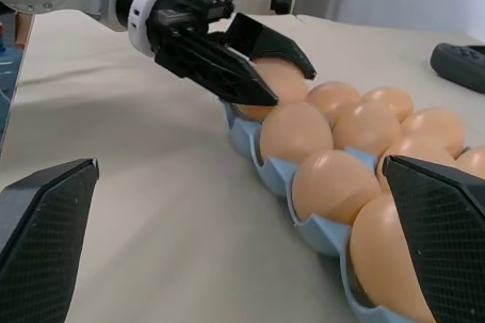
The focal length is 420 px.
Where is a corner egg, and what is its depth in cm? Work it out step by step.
Location: (333, 183)
Endpoints: (292, 183), (380, 189)
Size in pixels = √((380 − 292)² + (189 − 183)²) = 88 px
Physical size ≈ 3.9 cm
Depth = focal length × physical size / size in pixels = 420 × 3.9 / 88 = 18.6 cm
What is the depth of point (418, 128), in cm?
27.2
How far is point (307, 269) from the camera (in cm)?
20.3
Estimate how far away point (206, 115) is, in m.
0.333
